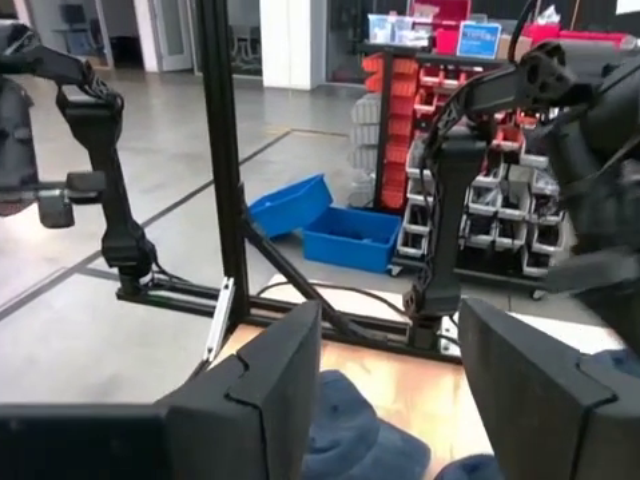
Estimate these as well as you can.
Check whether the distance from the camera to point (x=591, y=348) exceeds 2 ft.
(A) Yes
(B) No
(A)
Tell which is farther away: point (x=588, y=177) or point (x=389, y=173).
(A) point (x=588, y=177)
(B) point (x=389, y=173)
(B)
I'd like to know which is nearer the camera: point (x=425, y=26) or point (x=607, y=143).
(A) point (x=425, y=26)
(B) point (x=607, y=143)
(B)
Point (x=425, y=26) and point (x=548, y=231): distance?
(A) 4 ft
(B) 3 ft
(A)
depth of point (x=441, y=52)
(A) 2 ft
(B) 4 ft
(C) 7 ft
(C)
